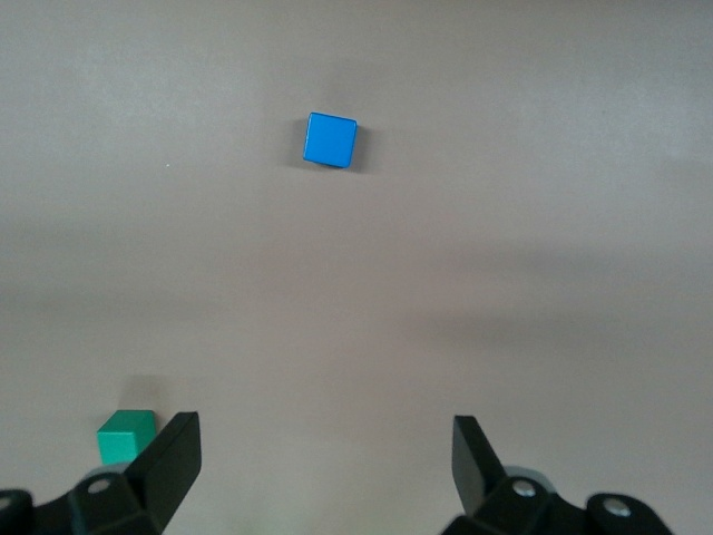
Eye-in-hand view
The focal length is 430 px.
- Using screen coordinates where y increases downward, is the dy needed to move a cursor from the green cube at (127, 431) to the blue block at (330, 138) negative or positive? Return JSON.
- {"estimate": "negative"}
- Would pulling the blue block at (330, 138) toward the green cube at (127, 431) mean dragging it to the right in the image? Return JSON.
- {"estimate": "no"}
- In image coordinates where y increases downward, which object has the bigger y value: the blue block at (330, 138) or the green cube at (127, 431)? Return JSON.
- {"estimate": "the green cube"}
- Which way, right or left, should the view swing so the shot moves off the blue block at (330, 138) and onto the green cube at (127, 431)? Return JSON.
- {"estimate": "left"}
